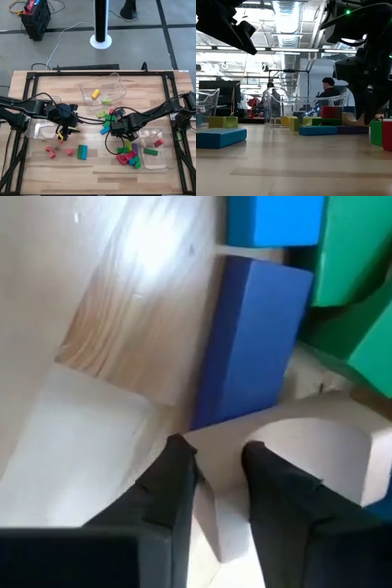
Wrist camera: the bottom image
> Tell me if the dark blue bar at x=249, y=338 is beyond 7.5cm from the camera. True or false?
true
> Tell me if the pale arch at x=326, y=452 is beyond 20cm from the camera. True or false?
false
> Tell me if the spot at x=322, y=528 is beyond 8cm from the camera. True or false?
false
